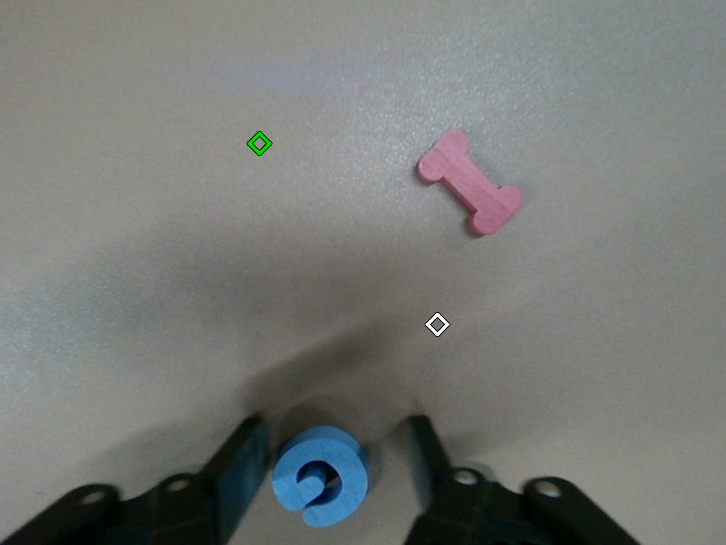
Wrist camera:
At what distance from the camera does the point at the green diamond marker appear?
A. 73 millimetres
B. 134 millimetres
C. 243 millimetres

B. 134 millimetres

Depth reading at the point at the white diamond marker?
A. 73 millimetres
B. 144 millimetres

B. 144 millimetres

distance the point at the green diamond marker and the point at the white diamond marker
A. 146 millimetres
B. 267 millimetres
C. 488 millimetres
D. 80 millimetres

D. 80 millimetres

